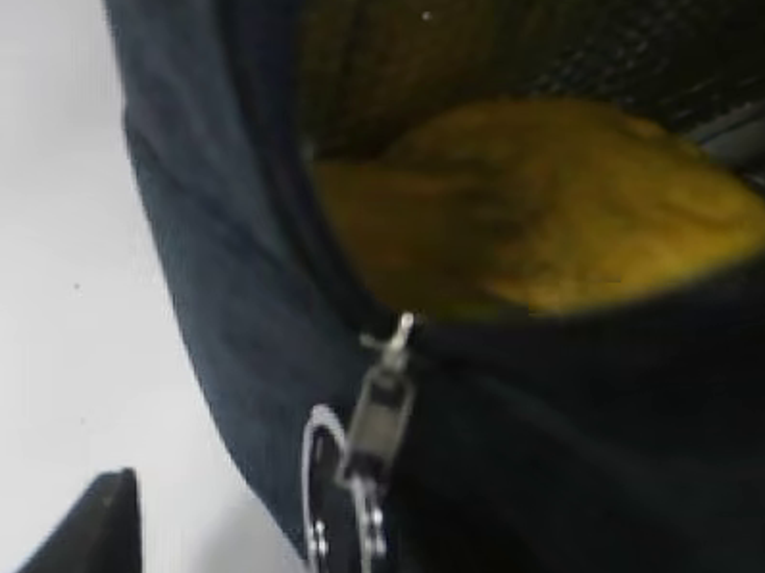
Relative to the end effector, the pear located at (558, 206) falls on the right.
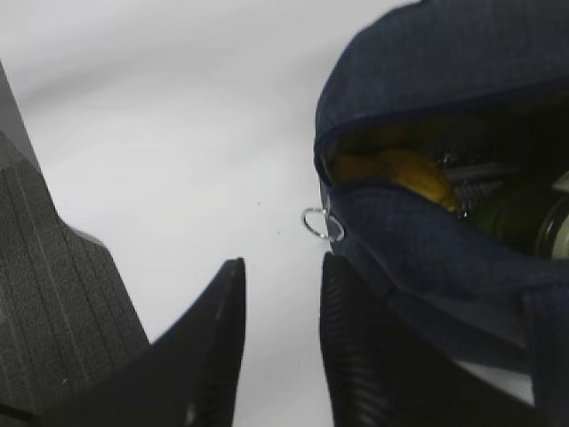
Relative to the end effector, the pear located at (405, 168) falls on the right.
